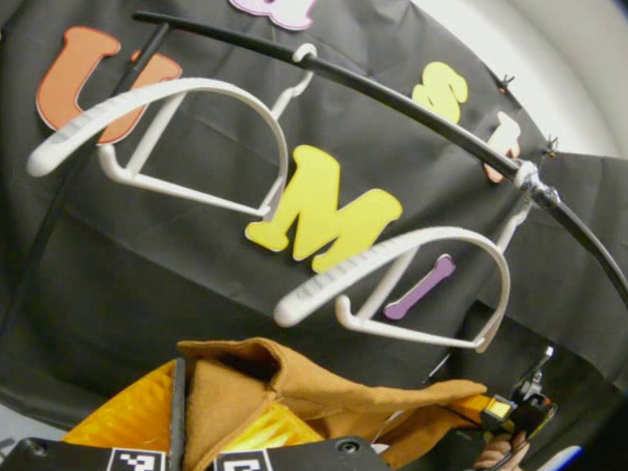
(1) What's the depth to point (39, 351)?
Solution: approx. 69.5 cm
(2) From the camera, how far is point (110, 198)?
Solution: approx. 64.1 cm
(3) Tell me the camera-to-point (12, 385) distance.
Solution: approx. 68.3 cm
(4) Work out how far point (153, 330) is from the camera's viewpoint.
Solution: approx. 77.1 cm
